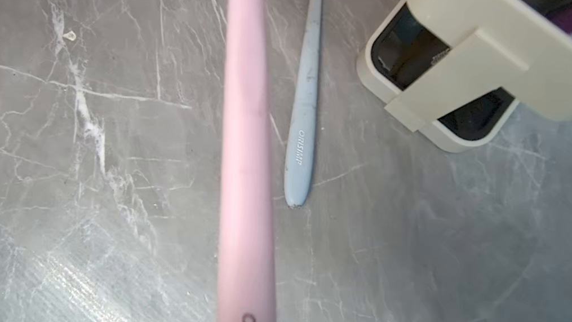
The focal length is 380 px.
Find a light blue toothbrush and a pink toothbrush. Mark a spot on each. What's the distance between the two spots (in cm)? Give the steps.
Light blue toothbrush: at (304, 110), depth ≈ 21.9 cm
Pink toothbrush: at (244, 286), depth ≈ 9.2 cm
Gap across the image ≈ 6.1 cm
Depth gap = 21.9 − 9.2 = 12.7 cm
Distance = √(gap across the image² + depth gap²) = √(6.1² + 12.7²) = 14.1 cm
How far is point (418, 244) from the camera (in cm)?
21.0
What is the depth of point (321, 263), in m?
0.211
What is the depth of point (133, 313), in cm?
21.4
